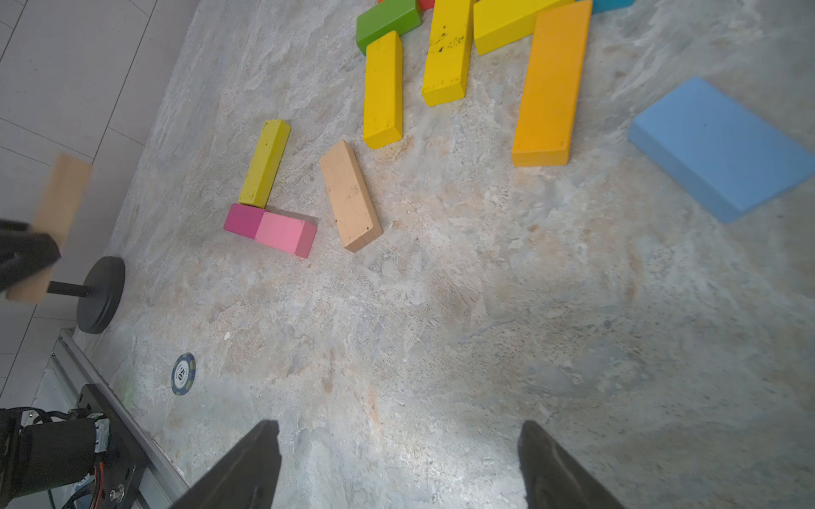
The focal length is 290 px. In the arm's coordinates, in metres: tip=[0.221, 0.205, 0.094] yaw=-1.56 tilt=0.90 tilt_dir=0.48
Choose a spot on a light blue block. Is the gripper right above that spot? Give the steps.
Light blue block: pixel (718, 149)
Spot straight below the gripper: (468, 405)
Gap right in the picture ≈ 0.122 m
Gap up in the picture ≈ 0.106 m
Picture right, in the arm's axes = (cos(yaw), sin(yaw)) = (cos(-1.56), sin(-1.56)) = (0.011, -1.000)
Picture up, in the arm's axes = (-sin(yaw), cos(yaw)) = (1.000, 0.011)
Move = gap right · picture right + gap up · picture up = 0.122 · (0.011, -1.000) + 0.106 · (1.000, 0.011) = (0.107, -0.121) m
Goal = tip + move = (0.221, 0.205) + (0.107, -0.121) = (0.328, 0.084) m
Length of the move = √(0.107² + (-0.121)²) = 0.162 m
Lined up (within 0.02 m)? 0.162 ≥ 0.02, so no
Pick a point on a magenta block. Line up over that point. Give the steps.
Magenta block: pixel (243, 219)
Spot straight below the gripper: (468, 405)
Gap right in the picture ≈ -0.214 m
Gap up in the picture ≈ 0.151 m
Picture right, in the arm's axes = (cos(yaw), sin(yaw)) = (cos(-1.56), sin(-1.56)) = (0.011, -1.000)
Picture up, in the arm's axes = (-sin(yaw), cos(yaw)) = (1.000, 0.011)
Move = gap right · picture right + gap up · picture up = -0.214 · (0.011, -1.000) + 0.151 · (1.000, 0.011) = (0.149, 0.216) m
Goal = tip + move = (0.221, 0.205) + (0.149, 0.216) = (0.370, 0.421) m
Length of the move = √(0.149² + 0.216²) = 0.262 m
Lined up to begin with (within 0.02 m)? 0.262 ≥ 0.02, so no
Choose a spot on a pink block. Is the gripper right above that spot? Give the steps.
Pink block: pixel (287, 234)
Spot straight below the gripper: (468, 405)
Gap right in the picture ≈ -0.148 m
Gap up in the picture ≈ 0.123 m
Picture right, in the arm's axes = (cos(yaw), sin(yaw)) = (cos(-1.56), sin(-1.56)) = (0.011, -1.000)
Picture up, in the arm's axes = (-sin(yaw), cos(yaw)) = (1.000, 0.011)
Move = gap right · picture right + gap up · picture up = -0.148 · (0.011, -1.000) + 0.123 · (1.000, 0.011) = (0.121, 0.149) m
Goal = tip + move = (0.221, 0.205) + (0.121, 0.149) = (0.342, 0.354) m
Length of the move = √(0.121² + 0.149²) = 0.192 m
Lined up (within 0.02 m)? 0.192 ≥ 0.02, so no
